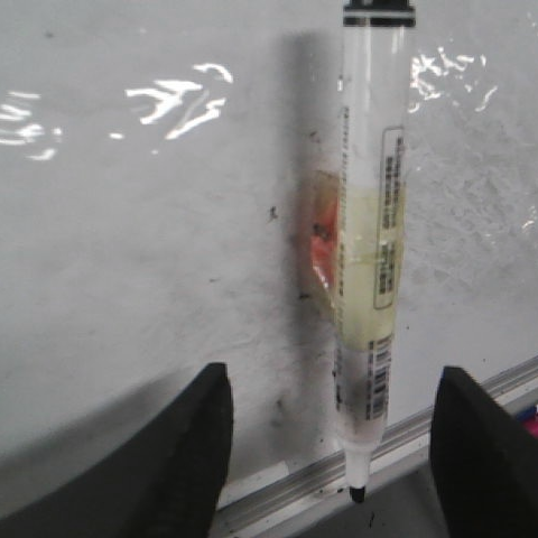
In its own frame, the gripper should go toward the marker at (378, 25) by 0.3 inches right and 2.9 inches up.
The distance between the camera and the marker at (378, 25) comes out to 4.3 inches.
